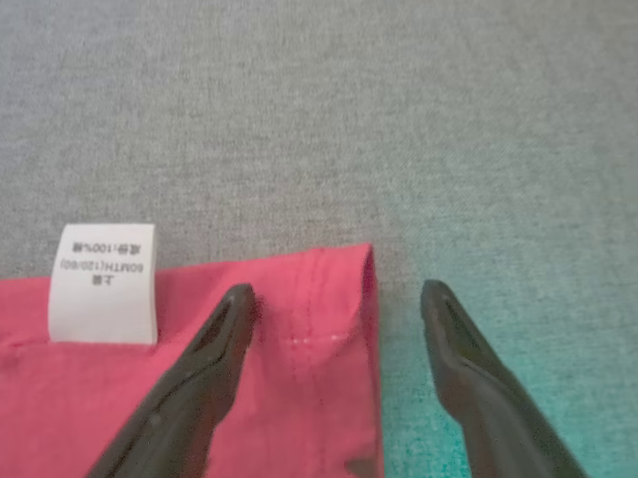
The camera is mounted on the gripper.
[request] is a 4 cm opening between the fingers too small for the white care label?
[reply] No
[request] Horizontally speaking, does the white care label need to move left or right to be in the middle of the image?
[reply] Right
